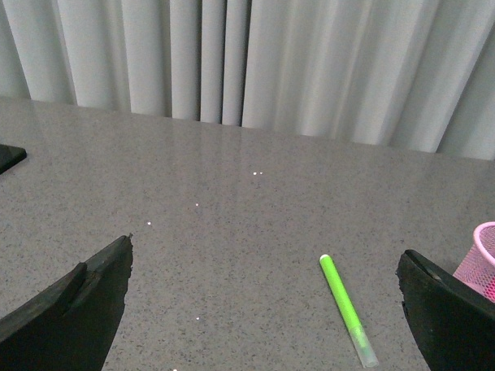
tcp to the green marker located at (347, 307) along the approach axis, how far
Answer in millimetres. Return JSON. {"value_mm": 142}
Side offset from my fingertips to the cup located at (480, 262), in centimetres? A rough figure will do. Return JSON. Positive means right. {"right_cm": 23}
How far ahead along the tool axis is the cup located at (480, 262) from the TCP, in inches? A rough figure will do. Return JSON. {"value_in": 6}
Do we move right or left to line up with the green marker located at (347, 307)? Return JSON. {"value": "right"}
